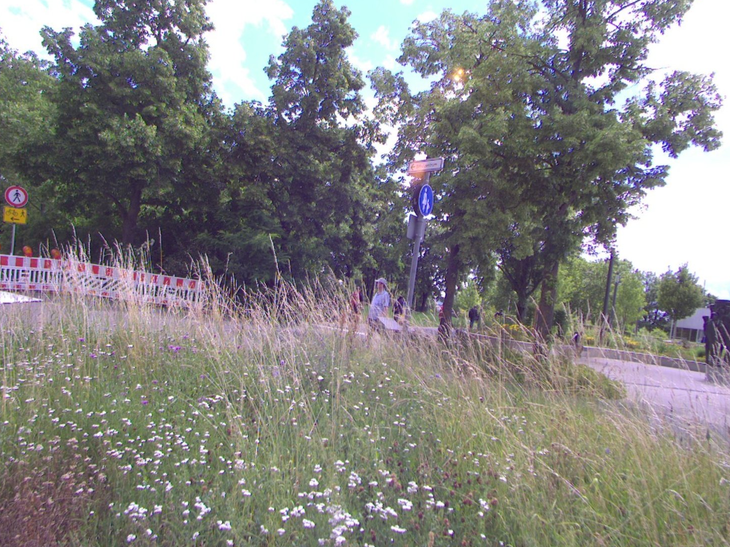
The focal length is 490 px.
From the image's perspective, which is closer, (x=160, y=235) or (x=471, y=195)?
(x=471, y=195)

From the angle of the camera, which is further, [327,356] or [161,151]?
[161,151]

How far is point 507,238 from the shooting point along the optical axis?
13.4 metres

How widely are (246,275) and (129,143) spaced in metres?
5.14

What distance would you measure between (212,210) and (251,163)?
2.18m

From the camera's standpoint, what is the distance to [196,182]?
1690cm

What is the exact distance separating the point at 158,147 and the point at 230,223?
332cm

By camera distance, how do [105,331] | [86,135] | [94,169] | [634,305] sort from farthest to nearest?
[634,305]
[94,169]
[86,135]
[105,331]

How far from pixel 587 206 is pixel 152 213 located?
15303mm

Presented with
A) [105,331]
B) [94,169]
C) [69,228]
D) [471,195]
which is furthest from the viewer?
[69,228]

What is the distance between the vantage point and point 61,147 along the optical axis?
658 inches

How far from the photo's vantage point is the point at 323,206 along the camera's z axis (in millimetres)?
18284

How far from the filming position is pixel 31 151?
15351 mm

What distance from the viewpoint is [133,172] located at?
14.7m

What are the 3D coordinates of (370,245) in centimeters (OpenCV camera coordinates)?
(23, -109, 2001)

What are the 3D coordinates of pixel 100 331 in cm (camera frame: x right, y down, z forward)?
(-281, 59, 510)

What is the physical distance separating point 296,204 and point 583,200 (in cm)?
968

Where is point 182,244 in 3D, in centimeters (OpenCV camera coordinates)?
(-704, -109, 1880)

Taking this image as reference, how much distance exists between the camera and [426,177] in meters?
6.76

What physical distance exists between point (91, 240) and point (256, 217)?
6.91m

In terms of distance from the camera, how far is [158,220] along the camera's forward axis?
19.2 meters

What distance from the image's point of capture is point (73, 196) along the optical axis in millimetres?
20258

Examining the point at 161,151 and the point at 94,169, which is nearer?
the point at 161,151
